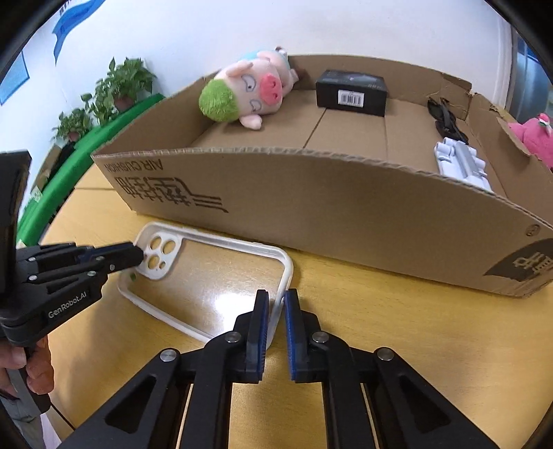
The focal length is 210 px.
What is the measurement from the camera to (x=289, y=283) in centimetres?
13.2

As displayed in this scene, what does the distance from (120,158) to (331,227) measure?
151 mm

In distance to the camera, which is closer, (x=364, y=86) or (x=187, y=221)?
(x=187, y=221)

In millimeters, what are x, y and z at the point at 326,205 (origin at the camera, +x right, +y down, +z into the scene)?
(23, -16, 95)

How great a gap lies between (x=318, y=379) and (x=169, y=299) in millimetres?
126

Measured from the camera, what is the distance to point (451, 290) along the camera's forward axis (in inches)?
4.27

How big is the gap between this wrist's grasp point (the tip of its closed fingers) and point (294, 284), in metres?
0.015

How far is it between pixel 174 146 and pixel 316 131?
18.2 centimetres

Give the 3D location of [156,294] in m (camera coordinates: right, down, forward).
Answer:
(-0.097, 0.044, 0.149)

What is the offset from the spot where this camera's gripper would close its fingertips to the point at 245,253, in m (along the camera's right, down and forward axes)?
(-0.024, -0.027, 0.026)

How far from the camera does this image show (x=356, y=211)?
0.299ft

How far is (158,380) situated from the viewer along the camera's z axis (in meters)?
0.050

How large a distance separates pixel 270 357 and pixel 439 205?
119 mm

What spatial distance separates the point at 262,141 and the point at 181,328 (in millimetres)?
208

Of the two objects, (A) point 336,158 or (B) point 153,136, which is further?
(B) point 153,136

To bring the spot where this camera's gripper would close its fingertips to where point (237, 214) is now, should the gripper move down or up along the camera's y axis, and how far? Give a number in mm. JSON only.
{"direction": "up", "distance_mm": 52}

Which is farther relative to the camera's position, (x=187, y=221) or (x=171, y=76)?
(x=171, y=76)

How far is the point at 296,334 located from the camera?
8.1 cm

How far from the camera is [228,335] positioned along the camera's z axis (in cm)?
7.8

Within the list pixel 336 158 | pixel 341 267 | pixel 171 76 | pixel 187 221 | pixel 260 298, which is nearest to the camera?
pixel 336 158

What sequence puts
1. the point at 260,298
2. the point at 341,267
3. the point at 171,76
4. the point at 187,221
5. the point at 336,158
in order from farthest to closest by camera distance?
the point at 171,76 → the point at 187,221 → the point at 341,267 → the point at 260,298 → the point at 336,158

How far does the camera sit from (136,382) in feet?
0.153

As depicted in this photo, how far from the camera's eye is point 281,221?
0.121 meters

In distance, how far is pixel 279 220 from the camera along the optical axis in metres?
0.121

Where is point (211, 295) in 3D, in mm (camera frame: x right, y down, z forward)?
(-46, 39, 141)

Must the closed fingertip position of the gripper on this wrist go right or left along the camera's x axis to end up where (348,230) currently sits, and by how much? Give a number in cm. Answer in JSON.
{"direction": "right", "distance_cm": 3.6}

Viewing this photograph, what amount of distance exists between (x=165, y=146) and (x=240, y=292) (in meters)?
0.211
